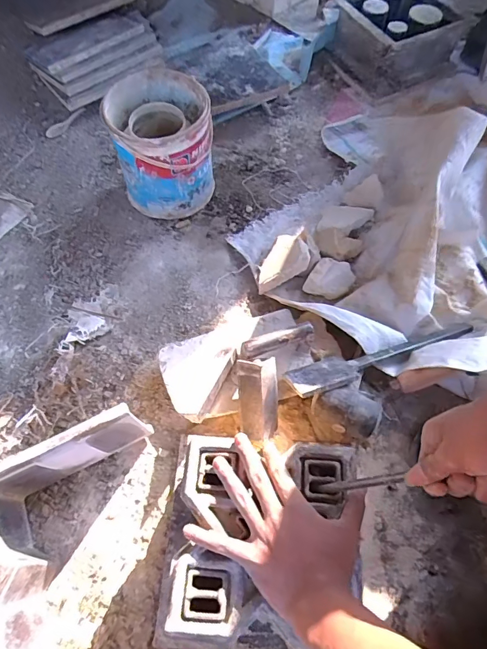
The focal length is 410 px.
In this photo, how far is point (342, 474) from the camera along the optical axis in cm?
47.0

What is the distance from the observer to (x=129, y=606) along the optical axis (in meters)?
0.522

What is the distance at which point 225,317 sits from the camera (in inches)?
28.20

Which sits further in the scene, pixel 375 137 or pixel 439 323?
pixel 375 137

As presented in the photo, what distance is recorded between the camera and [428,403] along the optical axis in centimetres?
65.4

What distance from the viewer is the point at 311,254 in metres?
0.719

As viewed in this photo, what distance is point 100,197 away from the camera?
83.9 centimetres

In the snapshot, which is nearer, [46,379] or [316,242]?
[46,379]

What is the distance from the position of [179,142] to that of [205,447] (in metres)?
0.472

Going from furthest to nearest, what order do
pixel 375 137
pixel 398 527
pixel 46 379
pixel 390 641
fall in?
1. pixel 375 137
2. pixel 46 379
3. pixel 398 527
4. pixel 390 641

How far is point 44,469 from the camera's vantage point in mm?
536

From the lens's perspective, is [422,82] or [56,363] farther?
[422,82]

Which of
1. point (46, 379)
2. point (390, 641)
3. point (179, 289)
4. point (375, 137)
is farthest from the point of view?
point (375, 137)

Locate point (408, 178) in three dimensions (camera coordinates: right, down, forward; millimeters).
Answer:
(322, -286, 803)

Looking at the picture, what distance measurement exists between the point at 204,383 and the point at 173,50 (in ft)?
2.859

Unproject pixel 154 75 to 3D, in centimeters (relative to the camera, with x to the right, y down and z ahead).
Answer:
(-15.5, -43.5, 71.9)

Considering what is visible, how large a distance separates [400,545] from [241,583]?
256 millimetres

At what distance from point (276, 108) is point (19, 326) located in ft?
2.401

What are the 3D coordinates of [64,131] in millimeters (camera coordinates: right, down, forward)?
(-400, -432, 919)

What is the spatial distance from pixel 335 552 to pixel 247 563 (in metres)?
0.088

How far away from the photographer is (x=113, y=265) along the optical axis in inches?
30.16

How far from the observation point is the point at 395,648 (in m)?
0.272

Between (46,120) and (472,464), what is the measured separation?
104.8 centimetres
